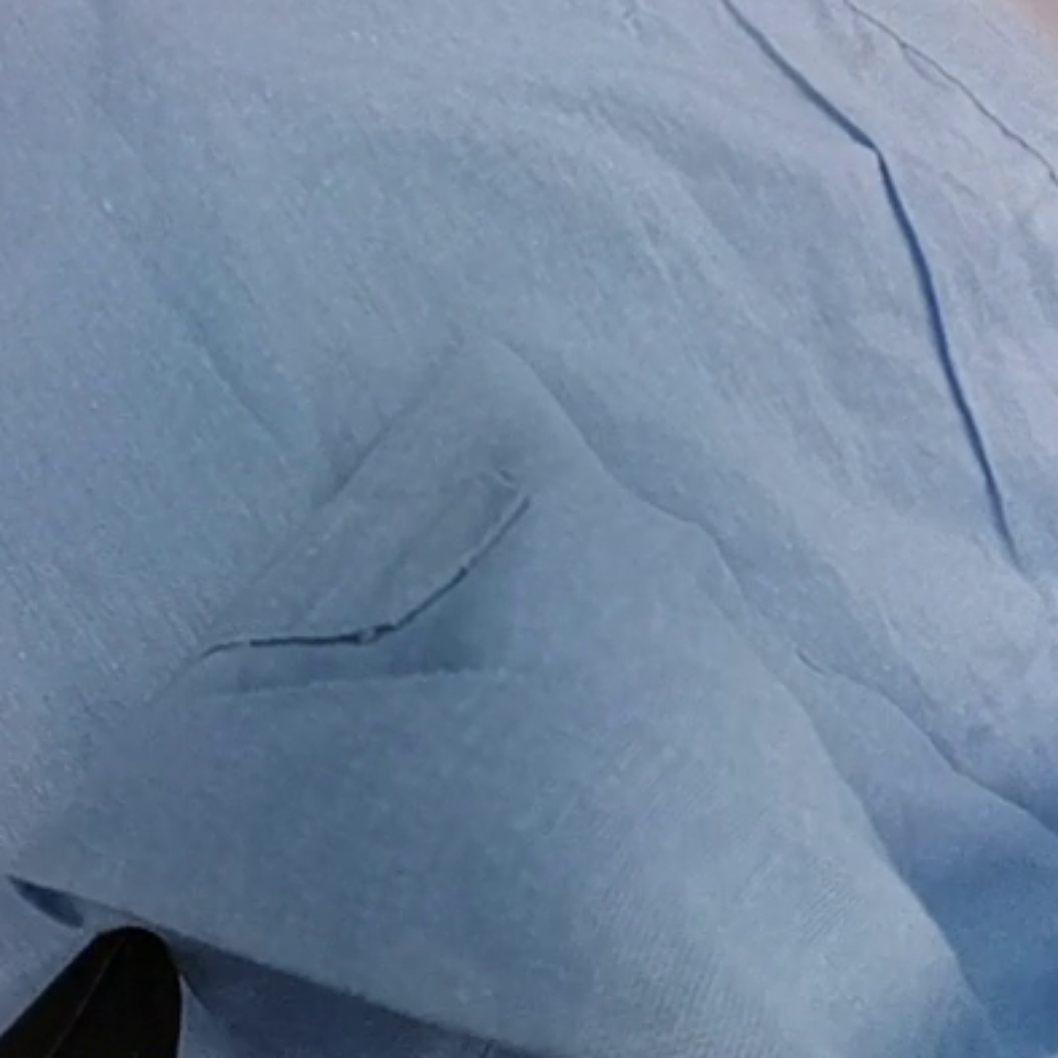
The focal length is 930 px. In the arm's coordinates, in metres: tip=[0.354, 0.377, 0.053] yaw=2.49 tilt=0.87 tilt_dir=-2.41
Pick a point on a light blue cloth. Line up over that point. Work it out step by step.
Light blue cloth: pixel (484, 447)
Where the gripper would land: (365, 940)
Offset right in the image ~ 0.019 m
Offset up in the image ~ 0.077 m
Image right, in the arm's axes = (cos(yaw), sin(yaw)) = (cos(2.49), sin(2.49)) = (-0.795, 0.606)
Image up, in the arm's axes = (-sin(yaw), cos(yaw)) = (-0.606, -0.795)
Move = offset right * image right + offset up * image up = 0.019 * (-0.795, 0.606) + 0.077 * (-0.606, -0.795) = (-0.062, -0.050) m
New position = tip + move = (0.354, 0.377) + (-0.062, -0.050) = (0.292, 0.327) m
Length of the move = sqrt((-0.062)**2 + (-0.050)**2) = 0.080 m
Lined up already (within 0.02 m)? 0.080 >= 0.02, so no
